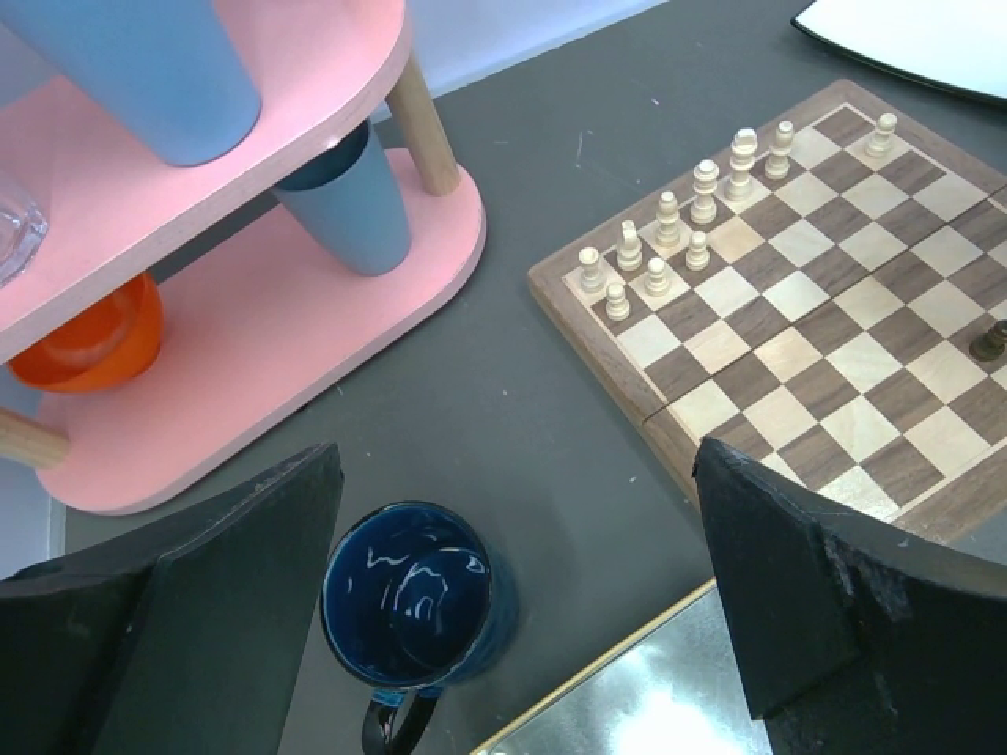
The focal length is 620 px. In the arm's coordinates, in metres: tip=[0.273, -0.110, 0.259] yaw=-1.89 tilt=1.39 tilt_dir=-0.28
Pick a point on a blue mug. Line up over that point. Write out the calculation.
Blue mug: pixel (417, 593)
Spot straight below the gripper: (603, 614)
Offset right in the picture ≈ -0.107 m
Offset up in the picture ≈ 0.013 m
Picture right, in the arm's axes = (cos(yaw), sin(yaw)) = (cos(-1.89), sin(-1.89)) = (-0.314, -0.949)
Picture up, in the arm's axes = (-sin(yaw), cos(yaw)) = (0.949, -0.314)
Move = offset right × picture right + offset up × picture up = -0.107 × (-0.314, -0.949) + 0.013 × (0.949, -0.314) = (0.046, 0.097) m
Target = tip + move = (0.273, -0.110) + (0.046, 0.097) = (0.319, -0.013) m
Distance to move = √(0.046² + 0.097²) = 0.107 m
Lined up to begin with (within 0.02 m)? 0.107 ≥ 0.02, so no
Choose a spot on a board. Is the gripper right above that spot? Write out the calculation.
Board: pixel (812, 353)
Spot straight below the gripper: (603, 614)
Offset right in the picture ≈ 0.138 m
Offset up in the picture ≈ 0.140 m
Picture right, in the arm's axes = (cos(yaw), sin(yaw)) = (cos(-1.89), sin(-1.89)) = (-0.314, -0.949)
Picture up, in the arm's axes = (-sin(yaw), cos(yaw)) = (0.949, -0.314)
Move = offset right × picture right + offset up × picture up = 0.138 × (-0.314, -0.949) + 0.140 × (0.949, -0.314) = (0.090, -0.175) m
Target = tip + move = (0.273, -0.110) + (0.090, -0.175) = (0.363, -0.285) m
Distance to move = √(0.090² + (-0.175)²) = 0.197 m
Lined up (within 0.02 m)? 0.197 ≥ 0.02, so no
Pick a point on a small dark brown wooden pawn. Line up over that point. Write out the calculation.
Small dark brown wooden pawn: pixel (981, 349)
Spot straight below the gripper: (603, 614)
Offset right in the picture ≈ 0.224 m
Offset up in the picture ≈ 0.128 m
Picture right, in the arm's axes = (cos(yaw), sin(yaw)) = (cos(-1.89), sin(-1.89)) = (-0.314, -0.949)
Picture up, in the arm's axes = (-sin(yaw), cos(yaw)) = (0.949, -0.314)
Move = offset right × picture right + offset up × picture up = 0.224 × (-0.314, -0.949) + 0.128 × (0.949, -0.314) = (0.051, -0.253) m
Target = tip + move = (0.273, -0.110) + (0.051, -0.253) = (0.324, -0.363) m
Distance to move = √(0.051² + (-0.253)²) = 0.258 m
Lined up to begin with (within 0.02 m)? 0.258 ≥ 0.02, so no
